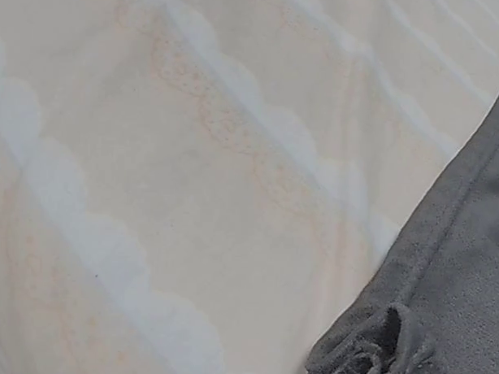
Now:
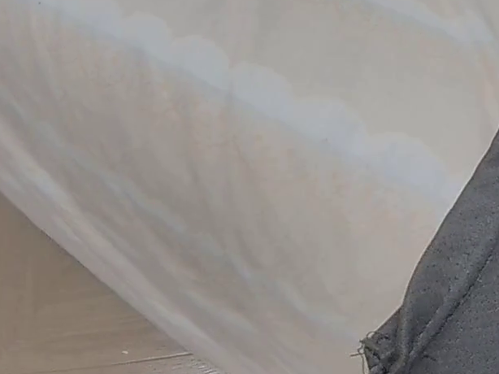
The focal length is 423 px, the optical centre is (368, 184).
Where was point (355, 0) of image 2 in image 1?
[227, 103]
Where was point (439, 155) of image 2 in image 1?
[222, 343]
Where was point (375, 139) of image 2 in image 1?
[153, 296]
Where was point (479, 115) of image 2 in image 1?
[298, 304]
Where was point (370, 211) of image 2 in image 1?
out of view
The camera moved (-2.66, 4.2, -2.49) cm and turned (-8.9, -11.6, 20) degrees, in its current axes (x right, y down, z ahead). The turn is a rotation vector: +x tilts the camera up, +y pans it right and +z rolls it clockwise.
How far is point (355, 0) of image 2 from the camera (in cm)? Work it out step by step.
In image 1: (227, 103)
Lens distortion: too large to triangulate
Estimated depth: about 17.6 cm
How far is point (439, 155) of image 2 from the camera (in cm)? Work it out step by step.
In image 1: (222, 343)
Lens distortion: too large to triangulate
Estimated depth: about 14.0 cm
